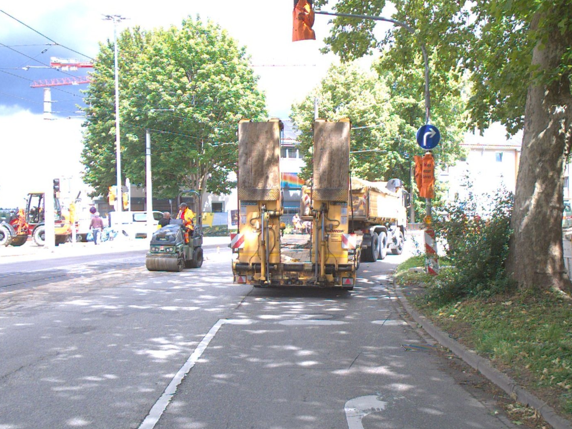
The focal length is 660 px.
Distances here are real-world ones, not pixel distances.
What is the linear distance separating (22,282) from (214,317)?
7.56m

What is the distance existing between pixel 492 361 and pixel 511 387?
797 millimetres

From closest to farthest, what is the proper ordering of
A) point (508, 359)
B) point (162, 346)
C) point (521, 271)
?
1. point (508, 359)
2. point (162, 346)
3. point (521, 271)

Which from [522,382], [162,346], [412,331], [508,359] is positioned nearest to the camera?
[522,382]

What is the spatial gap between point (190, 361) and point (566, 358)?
3893 millimetres

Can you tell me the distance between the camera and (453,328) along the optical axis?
8839 millimetres

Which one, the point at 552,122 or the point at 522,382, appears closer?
the point at 522,382

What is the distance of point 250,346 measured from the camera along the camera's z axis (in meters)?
8.48

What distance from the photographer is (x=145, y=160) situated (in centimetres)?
4445

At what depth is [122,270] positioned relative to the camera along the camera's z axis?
794 inches

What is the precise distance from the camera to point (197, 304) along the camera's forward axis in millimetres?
12617

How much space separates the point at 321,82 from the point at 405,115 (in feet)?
45.3

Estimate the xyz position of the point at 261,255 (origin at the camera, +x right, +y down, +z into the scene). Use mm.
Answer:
(-476, 777, 13068)

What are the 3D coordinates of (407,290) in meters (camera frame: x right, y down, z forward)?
(2.76, 1.63, 15.05)

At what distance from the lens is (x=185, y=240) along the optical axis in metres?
20.3

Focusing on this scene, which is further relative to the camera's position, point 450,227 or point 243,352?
point 450,227

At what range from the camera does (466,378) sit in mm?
6639

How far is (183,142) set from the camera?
44.0 meters

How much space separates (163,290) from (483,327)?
8495mm

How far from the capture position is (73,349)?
26.7ft

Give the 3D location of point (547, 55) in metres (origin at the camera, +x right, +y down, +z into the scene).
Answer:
(4.06, -2.36, 10.29)

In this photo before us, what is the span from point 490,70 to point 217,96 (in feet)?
99.5

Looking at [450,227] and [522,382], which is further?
[450,227]
